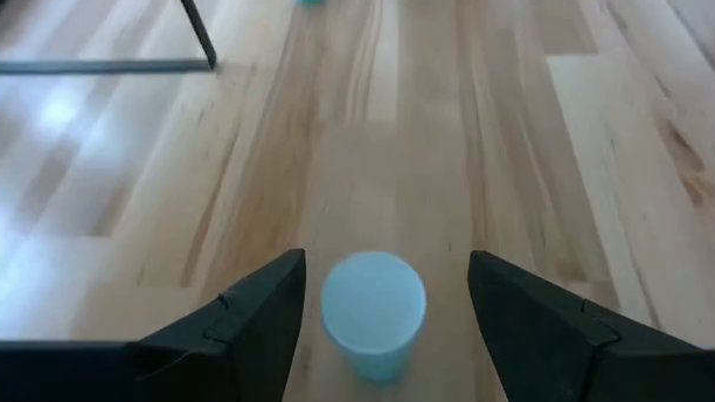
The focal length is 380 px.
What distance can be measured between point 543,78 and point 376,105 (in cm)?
9.8

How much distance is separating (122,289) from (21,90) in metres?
0.181

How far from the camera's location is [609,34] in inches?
9.18

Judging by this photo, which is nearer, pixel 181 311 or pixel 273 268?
pixel 273 268

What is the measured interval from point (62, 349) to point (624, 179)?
20.9 centimetres

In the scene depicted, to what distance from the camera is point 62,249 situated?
7.03 inches

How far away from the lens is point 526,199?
174 mm

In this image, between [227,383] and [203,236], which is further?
[203,236]

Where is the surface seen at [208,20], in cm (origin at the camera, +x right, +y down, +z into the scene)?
(-10.9, -13.2, 27.6)

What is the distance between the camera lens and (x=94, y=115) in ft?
0.752

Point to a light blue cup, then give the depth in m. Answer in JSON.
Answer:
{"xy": [373, 314], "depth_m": 0.091}

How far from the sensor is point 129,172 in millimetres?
202

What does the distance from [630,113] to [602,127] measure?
0.020 m

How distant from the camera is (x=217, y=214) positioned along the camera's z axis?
0.182m

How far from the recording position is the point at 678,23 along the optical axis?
0.767 ft

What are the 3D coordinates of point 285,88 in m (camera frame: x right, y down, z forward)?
(-0.043, -0.068, 0.228)

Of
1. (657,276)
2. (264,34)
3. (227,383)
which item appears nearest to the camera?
(227,383)

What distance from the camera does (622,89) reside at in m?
0.207
